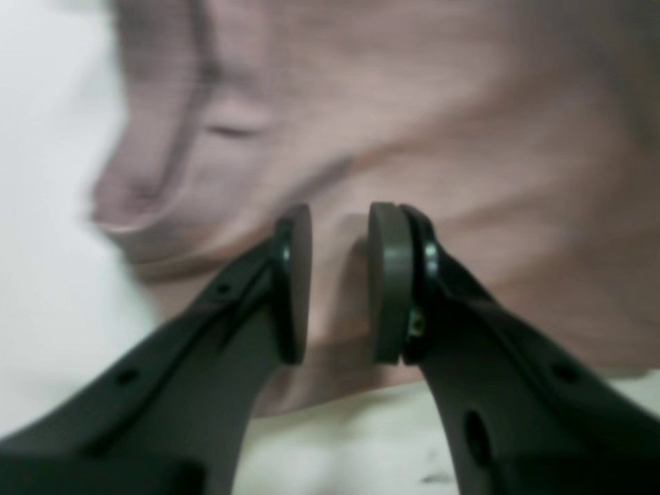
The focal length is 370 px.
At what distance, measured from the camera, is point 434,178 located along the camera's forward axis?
158 millimetres

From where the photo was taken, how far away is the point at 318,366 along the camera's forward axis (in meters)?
0.17

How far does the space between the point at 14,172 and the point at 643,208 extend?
0.30 meters

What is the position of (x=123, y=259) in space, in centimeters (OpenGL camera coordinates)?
(-10.2, -0.6, -19.1)

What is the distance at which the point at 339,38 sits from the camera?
0.525ft

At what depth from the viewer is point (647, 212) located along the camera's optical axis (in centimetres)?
14.4

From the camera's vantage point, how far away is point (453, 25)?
0.497ft

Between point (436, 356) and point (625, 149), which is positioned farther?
point (625, 149)

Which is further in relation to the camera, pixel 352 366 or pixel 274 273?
pixel 352 366

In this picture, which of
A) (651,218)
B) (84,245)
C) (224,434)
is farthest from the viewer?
(84,245)

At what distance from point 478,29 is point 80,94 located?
0.617ft

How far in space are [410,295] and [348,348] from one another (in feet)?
0.28

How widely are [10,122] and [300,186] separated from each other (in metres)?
0.17

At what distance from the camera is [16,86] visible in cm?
20.1

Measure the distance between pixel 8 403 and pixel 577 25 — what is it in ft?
1.14

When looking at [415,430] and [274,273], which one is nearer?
[274,273]

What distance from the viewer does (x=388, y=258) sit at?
87 mm

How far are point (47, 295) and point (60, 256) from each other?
0.95 inches

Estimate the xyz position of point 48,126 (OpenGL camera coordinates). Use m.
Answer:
(-0.144, 0.062, -0.198)

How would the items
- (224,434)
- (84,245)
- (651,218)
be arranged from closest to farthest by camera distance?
(224,434) < (651,218) < (84,245)

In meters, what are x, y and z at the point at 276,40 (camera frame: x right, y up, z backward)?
(-0.023, 0.089, -0.163)

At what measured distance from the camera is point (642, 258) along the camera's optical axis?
0.15 meters

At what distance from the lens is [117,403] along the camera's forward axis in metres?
0.06
